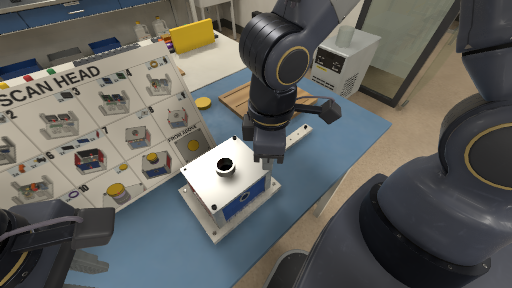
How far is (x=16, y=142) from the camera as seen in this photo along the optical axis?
1.163ft

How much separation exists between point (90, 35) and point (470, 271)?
345.7 centimetres

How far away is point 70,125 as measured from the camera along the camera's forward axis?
392 millimetres

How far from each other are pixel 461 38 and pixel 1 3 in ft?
9.096

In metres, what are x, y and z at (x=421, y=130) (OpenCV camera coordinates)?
(1.520, -0.124, 1.814)

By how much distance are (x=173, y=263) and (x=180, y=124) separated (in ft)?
1.031

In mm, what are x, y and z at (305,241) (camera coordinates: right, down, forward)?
(305, 600, 1216)

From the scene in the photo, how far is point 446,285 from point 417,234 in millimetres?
74

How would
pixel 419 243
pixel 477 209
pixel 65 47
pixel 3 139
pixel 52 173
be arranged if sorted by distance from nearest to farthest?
1. pixel 477 209
2. pixel 419 243
3. pixel 3 139
4. pixel 52 173
5. pixel 65 47

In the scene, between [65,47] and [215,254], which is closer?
[215,254]

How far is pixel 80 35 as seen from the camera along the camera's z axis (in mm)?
2337

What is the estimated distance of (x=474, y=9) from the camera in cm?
19.7

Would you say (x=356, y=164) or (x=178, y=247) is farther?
(x=356, y=164)

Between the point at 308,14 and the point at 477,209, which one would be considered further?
the point at 477,209

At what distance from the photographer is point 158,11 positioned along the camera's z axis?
2.710 metres

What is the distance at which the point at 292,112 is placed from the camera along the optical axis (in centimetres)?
27.9

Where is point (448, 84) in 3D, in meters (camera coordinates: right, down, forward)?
(2.223, -0.687, 2.281)

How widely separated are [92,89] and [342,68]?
1.639 meters

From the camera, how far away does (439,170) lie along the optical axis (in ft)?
0.797

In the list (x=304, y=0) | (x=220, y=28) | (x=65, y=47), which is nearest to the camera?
(x=304, y=0)

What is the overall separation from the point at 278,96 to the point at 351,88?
199.4 centimetres

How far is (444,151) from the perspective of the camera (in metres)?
0.229

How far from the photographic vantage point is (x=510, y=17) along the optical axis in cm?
17.6
